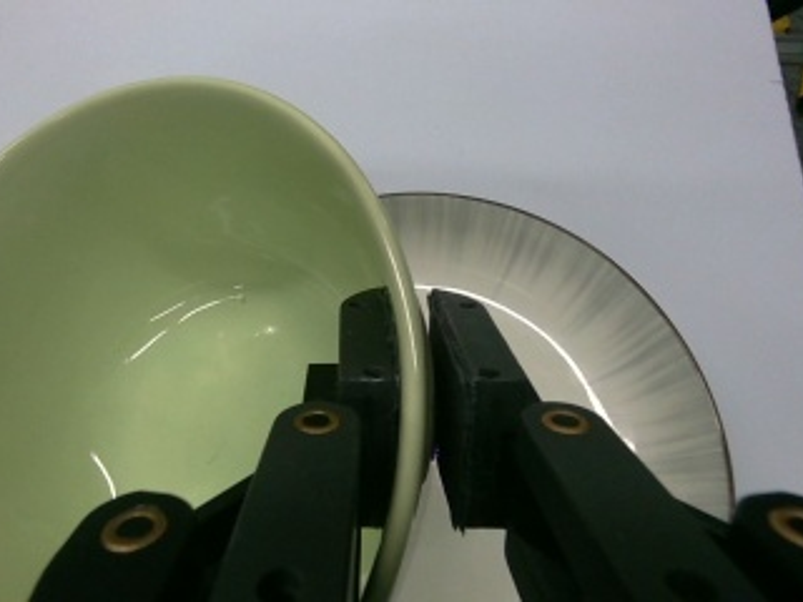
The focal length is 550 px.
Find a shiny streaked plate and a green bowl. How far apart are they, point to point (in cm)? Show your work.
Shiny streaked plate: pixel (595, 342), depth ≈ 18.3 cm
Green bowl: pixel (104, 327), depth ≈ 16.5 cm
Gap in the image plane ≈ 15.7 cm
Depth gap = 18.3 − 16.5 = 1.8 cm
Straight-line distance = √(gap in the image plane² + depth gap²) = √(15.7² + 1.8²) = 15.8 cm
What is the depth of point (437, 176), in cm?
24.1
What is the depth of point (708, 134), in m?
0.23
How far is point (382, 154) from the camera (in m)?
0.25
